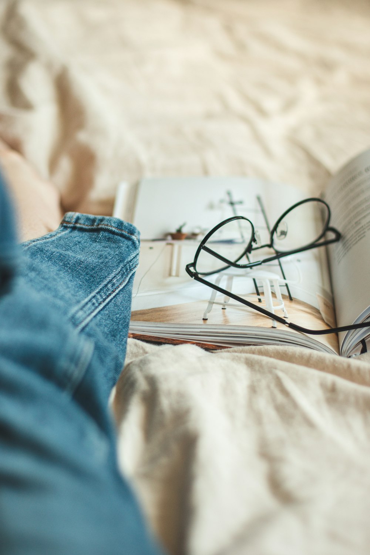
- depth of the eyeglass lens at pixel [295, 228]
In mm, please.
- 407 mm
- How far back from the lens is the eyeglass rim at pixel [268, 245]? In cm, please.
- 39.0 cm
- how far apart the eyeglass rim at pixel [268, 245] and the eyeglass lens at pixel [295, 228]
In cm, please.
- 3.3 cm
